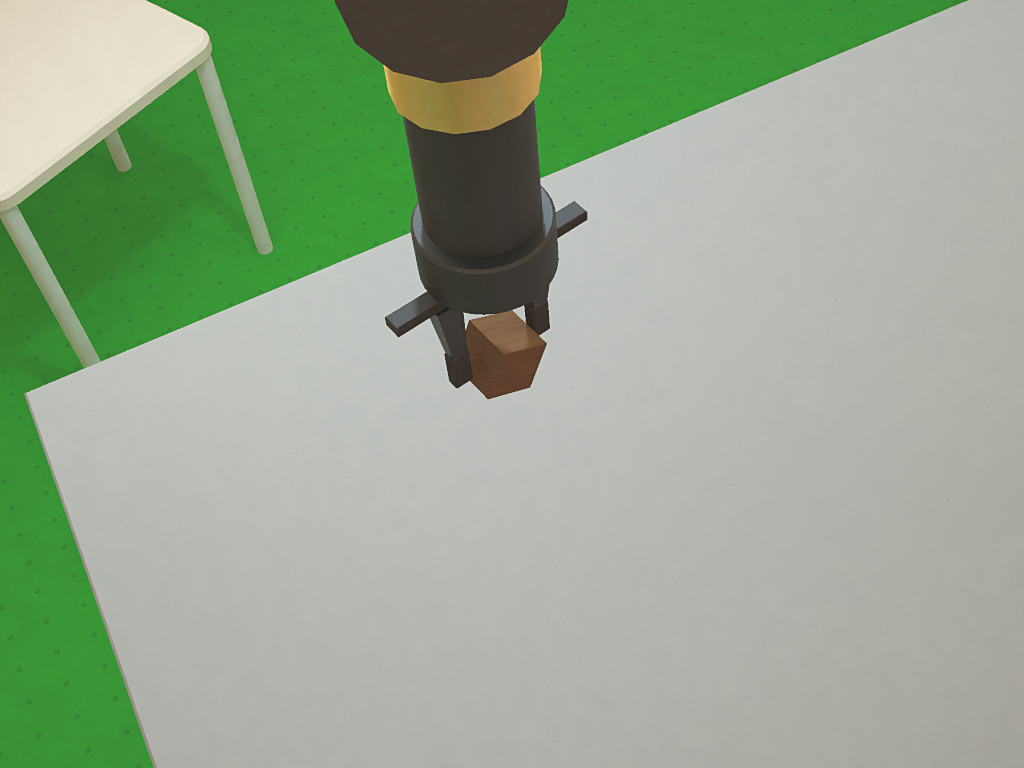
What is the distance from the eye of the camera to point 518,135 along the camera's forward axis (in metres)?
0.474

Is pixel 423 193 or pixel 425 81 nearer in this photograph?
pixel 425 81

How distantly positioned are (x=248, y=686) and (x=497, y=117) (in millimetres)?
463

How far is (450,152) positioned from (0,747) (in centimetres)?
156.9

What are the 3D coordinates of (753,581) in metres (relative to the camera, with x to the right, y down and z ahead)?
(0.152, 0.124, 0.805)

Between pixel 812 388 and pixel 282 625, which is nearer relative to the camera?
pixel 282 625

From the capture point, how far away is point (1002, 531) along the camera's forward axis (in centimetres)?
81.4

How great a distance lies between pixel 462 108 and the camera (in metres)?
0.448

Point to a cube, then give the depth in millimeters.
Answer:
(503, 353), 583 millimeters

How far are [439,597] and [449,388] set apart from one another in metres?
0.166

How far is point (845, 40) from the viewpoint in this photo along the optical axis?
2.512m

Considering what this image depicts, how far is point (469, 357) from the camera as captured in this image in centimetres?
58.5

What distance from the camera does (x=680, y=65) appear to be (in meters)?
2.503

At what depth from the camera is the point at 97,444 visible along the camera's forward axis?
2.973ft

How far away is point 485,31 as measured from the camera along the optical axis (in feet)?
1.340

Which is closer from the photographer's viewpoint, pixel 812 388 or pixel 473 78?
pixel 473 78

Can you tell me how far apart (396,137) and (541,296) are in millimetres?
1912

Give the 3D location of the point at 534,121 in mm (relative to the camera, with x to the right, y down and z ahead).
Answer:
(9, -99, 484)
